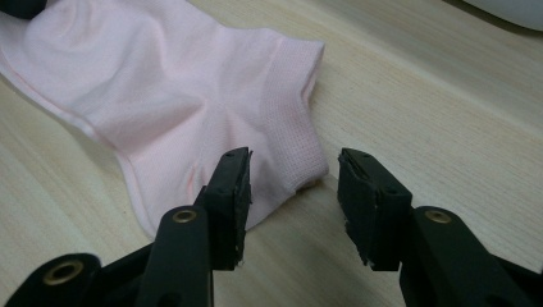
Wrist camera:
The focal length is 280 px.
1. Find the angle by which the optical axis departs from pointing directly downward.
22°.
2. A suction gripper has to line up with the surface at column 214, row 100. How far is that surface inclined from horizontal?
5°.
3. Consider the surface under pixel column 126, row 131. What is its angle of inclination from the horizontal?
41°.
